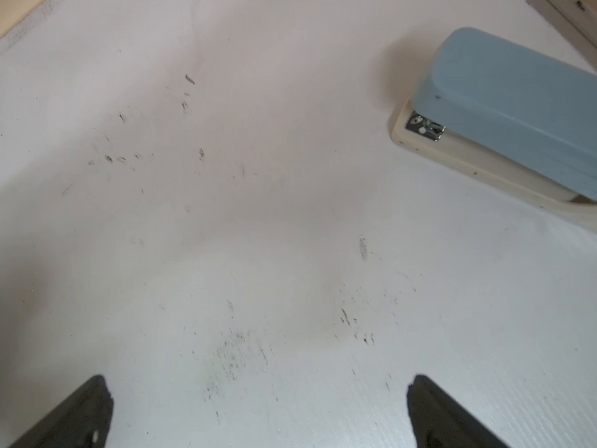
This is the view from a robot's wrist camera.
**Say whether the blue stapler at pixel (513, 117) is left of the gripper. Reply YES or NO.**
NO

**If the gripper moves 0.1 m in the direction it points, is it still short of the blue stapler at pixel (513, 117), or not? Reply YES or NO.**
NO

